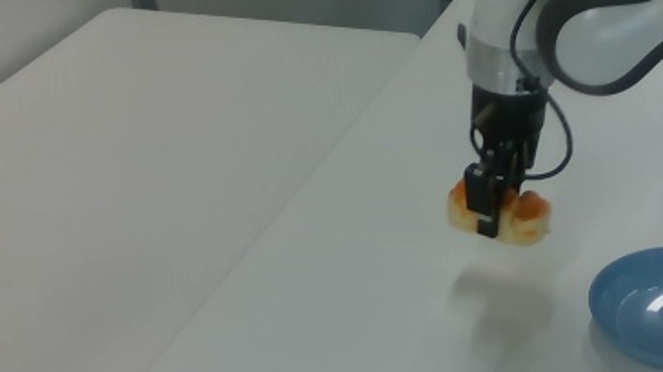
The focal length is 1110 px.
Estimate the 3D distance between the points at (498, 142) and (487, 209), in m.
0.07
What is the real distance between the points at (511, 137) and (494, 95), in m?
0.04
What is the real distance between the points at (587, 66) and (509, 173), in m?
0.23
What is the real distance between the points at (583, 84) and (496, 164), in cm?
19.0
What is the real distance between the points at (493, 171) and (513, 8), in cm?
18.6
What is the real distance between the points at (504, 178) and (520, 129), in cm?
6.3
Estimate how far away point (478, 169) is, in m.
1.08
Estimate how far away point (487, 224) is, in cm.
114.8
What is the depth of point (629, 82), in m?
0.92
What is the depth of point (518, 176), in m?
1.17
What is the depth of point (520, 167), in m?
1.16
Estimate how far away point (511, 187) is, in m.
1.19
